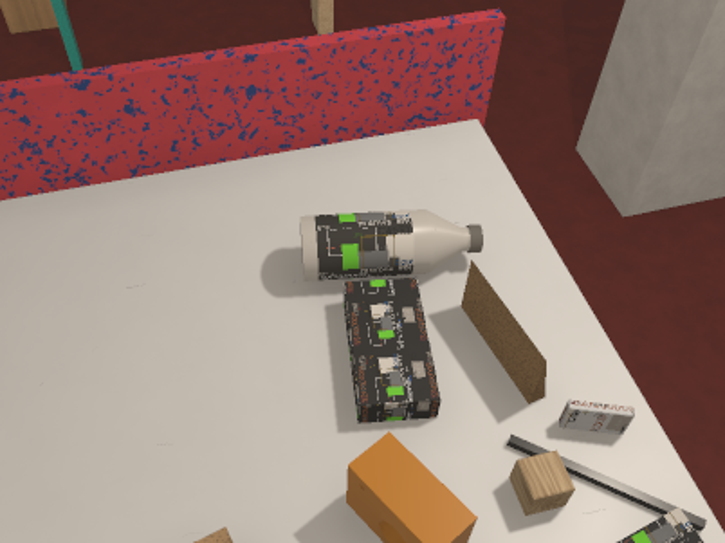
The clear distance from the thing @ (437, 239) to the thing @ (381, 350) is 1.3cm.
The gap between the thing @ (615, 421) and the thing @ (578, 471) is 3.3cm.
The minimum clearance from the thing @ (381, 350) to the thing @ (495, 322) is 4.8cm.
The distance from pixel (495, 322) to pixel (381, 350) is 11.6cm.
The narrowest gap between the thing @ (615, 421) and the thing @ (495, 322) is 2.6cm.
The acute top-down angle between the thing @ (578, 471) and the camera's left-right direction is 27 degrees.
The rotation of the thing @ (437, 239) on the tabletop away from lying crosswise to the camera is 6 degrees.
